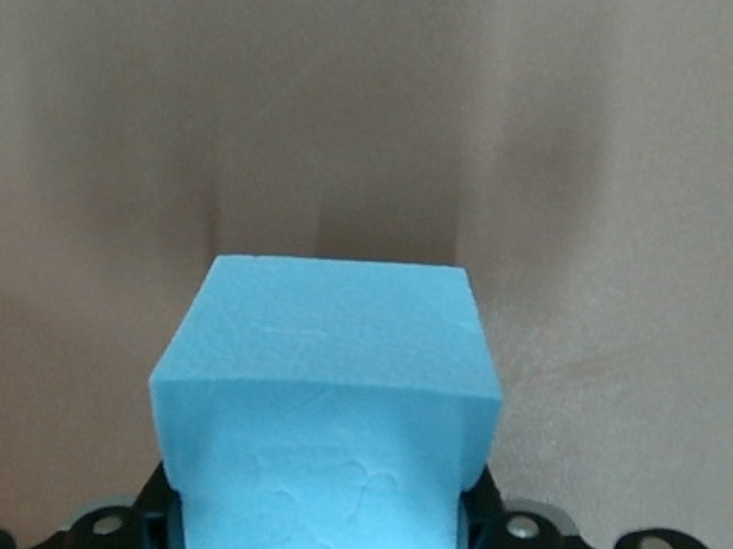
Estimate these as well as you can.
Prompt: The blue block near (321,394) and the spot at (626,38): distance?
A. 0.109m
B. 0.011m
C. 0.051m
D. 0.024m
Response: A. 0.109m

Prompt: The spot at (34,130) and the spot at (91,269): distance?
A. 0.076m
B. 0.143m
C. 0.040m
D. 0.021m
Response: C. 0.040m

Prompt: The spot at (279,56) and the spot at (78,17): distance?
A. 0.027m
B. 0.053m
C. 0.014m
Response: B. 0.053m

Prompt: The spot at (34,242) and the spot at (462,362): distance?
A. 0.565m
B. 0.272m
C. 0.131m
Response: C. 0.131m

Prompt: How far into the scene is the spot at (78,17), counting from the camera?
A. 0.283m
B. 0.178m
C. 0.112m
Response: B. 0.178m

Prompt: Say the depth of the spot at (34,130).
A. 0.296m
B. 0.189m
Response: B. 0.189m

